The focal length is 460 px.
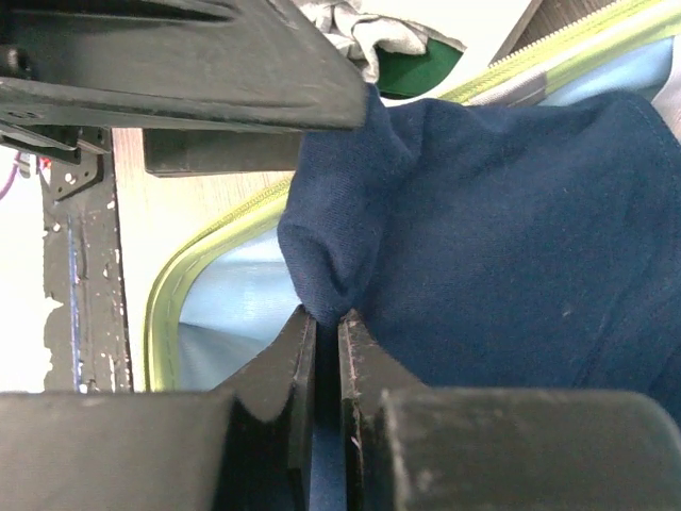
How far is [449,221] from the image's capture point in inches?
6.50

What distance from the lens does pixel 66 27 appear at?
0.309 ft

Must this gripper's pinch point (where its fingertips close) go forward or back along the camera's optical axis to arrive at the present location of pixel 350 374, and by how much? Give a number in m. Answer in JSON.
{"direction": "back", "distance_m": 0.060}

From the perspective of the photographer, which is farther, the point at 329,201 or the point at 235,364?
the point at 235,364

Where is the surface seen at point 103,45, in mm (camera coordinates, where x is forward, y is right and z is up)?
(96, -50, 44)

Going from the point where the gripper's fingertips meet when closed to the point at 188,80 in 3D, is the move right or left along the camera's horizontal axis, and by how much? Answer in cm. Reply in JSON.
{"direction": "left", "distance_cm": 2.8}

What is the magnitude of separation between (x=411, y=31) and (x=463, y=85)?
0.374 ft

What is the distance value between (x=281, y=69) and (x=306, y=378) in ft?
0.220

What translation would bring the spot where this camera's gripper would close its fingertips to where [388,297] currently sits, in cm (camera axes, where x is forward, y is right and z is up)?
(0.3, 2.1, 0.6)

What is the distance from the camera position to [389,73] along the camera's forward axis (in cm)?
29.1

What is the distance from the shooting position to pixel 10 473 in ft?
0.097

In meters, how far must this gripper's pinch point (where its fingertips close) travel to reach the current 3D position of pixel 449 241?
0.051

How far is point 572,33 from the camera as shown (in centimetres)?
17.9

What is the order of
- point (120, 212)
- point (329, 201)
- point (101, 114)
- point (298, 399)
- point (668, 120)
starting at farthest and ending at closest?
point (120, 212)
point (668, 120)
point (329, 201)
point (101, 114)
point (298, 399)

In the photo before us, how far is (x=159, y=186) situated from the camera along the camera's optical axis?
0.434 metres

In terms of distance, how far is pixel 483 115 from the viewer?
7.05 inches

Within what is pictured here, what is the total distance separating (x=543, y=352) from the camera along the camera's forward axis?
172 millimetres

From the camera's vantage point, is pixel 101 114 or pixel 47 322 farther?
pixel 47 322

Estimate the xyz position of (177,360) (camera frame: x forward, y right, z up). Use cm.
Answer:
(24.1, -8.6, -5.6)

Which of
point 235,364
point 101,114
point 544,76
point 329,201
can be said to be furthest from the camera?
point 235,364

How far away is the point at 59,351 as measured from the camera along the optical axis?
43.1cm

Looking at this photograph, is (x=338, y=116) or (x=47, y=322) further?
(x=47, y=322)

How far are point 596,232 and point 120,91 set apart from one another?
17.2 centimetres

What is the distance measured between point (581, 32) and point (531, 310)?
0.109 m

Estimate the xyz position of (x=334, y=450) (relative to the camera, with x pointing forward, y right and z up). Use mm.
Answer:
(115, -2, -49)

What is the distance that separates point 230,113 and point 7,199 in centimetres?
56.6

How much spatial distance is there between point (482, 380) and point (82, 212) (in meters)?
0.450
